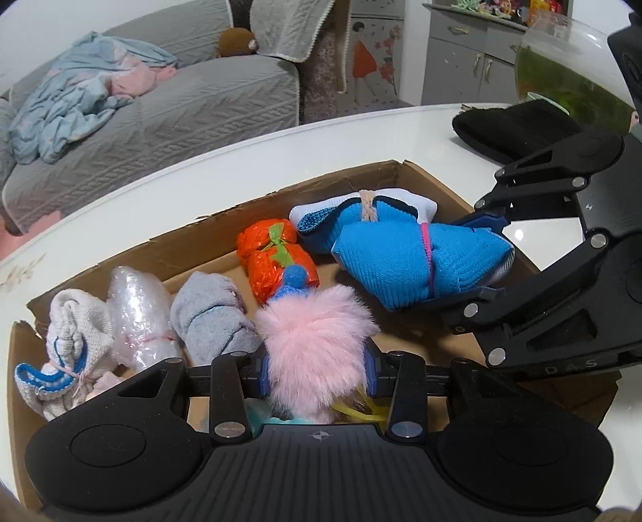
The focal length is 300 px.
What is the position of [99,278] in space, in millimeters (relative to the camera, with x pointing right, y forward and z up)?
(-145, 157, -4)

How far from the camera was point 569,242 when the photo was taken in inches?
9.21

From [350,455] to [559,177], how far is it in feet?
0.525

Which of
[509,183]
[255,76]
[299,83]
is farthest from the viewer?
[299,83]

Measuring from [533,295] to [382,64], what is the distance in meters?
1.573

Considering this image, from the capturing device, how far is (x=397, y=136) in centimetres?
35.1

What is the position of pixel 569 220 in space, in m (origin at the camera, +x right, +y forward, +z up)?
(0.285, 0.256, 0.060)

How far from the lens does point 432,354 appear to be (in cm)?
16.7

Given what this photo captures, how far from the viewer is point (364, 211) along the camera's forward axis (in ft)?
0.597

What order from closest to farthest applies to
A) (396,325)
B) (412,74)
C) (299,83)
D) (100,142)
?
(396,325) → (100,142) → (299,83) → (412,74)

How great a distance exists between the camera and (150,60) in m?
0.906

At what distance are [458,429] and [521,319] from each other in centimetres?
6.0

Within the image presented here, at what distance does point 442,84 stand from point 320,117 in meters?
0.650

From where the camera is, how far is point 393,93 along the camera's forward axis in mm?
1401

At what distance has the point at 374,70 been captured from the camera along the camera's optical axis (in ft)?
4.092

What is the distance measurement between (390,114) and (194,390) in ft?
1.449

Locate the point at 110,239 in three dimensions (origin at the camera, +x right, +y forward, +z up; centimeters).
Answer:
(-20.8, 24.3, 3.3)

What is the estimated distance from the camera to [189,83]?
835 millimetres

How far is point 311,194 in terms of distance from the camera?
20.5cm

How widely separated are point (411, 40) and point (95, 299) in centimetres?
166.1

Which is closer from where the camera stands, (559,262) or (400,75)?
(559,262)

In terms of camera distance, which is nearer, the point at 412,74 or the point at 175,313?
the point at 175,313

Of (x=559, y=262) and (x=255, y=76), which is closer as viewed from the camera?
(x=559, y=262)
